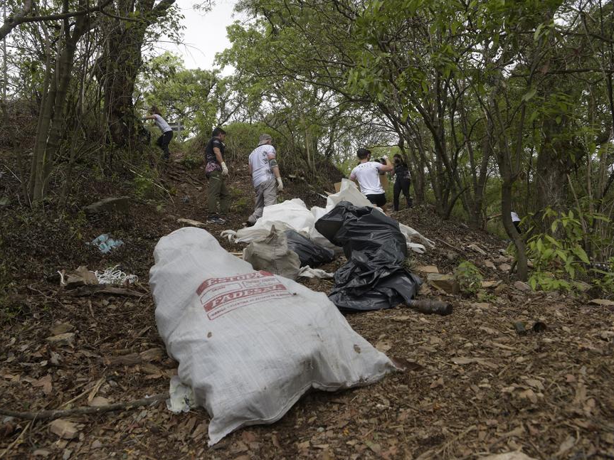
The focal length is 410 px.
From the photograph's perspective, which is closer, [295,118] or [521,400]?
[521,400]

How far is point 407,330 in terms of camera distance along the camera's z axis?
8.14 feet

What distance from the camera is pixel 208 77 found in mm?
17457

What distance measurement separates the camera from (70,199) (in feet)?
15.4

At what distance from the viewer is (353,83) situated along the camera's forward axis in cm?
309

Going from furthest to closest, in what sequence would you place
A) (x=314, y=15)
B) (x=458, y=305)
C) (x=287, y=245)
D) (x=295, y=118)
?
(x=295, y=118) → (x=314, y=15) → (x=287, y=245) → (x=458, y=305)

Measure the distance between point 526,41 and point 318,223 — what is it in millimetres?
2360

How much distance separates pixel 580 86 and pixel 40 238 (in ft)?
22.6

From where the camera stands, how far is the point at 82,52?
481cm

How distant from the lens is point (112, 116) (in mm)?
6467

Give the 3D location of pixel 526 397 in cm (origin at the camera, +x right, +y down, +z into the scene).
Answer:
(84, 64, 156)

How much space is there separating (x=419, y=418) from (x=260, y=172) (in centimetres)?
516

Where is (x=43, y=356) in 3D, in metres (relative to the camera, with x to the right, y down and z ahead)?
(-1.43, 0.69, 2.22)

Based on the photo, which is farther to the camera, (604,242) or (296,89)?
(296,89)

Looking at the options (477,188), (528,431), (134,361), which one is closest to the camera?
(528,431)

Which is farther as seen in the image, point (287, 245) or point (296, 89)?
point (296, 89)

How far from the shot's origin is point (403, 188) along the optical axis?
906 cm

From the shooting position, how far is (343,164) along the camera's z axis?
14.8m

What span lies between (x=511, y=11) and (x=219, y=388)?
295cm

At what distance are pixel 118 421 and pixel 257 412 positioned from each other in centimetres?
67

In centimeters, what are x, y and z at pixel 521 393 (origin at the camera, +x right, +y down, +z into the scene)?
(84, 64, 159)

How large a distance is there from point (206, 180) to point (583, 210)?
7260mm

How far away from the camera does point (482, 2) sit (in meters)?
2.93
